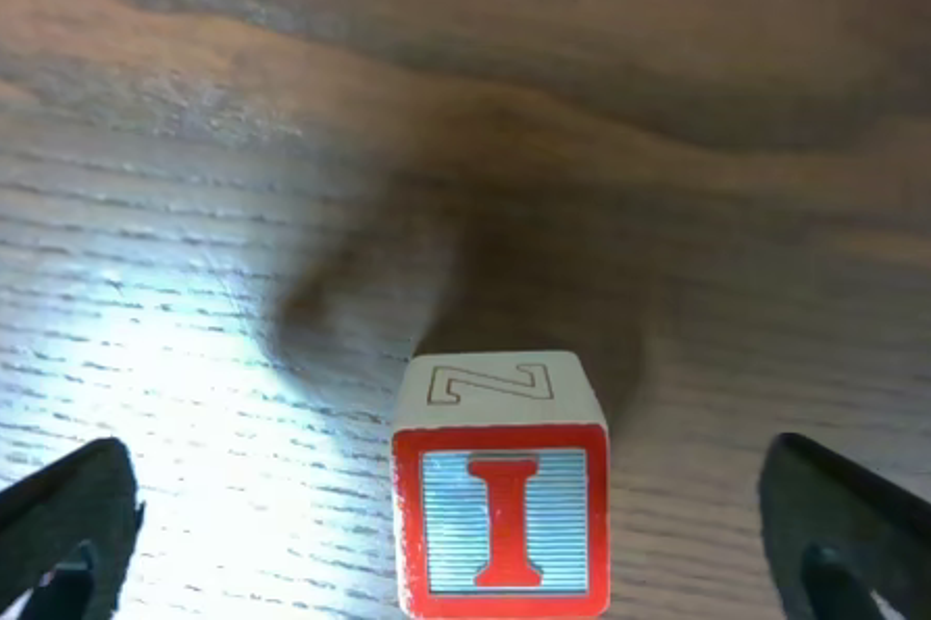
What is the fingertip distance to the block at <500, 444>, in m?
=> About 0.012 m
